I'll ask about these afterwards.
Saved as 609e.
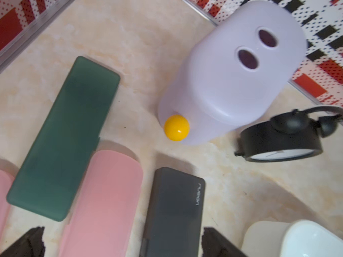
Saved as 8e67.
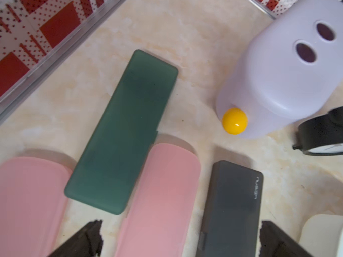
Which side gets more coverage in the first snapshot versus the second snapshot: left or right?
right

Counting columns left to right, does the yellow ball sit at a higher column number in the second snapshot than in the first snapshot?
yes

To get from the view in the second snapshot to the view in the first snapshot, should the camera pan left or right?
right

